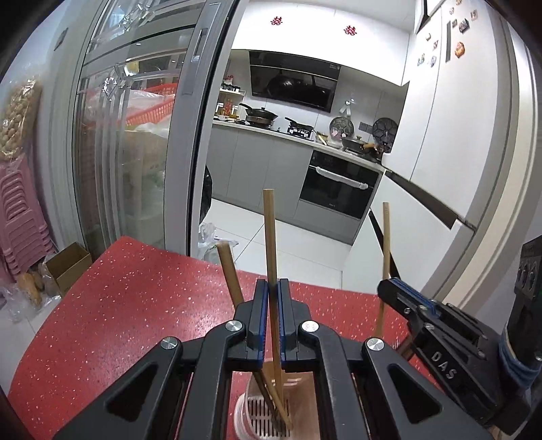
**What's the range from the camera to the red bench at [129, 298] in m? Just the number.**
0.292

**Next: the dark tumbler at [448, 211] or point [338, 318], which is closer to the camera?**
not found

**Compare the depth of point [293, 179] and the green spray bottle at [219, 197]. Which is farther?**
no green spray bottle in view

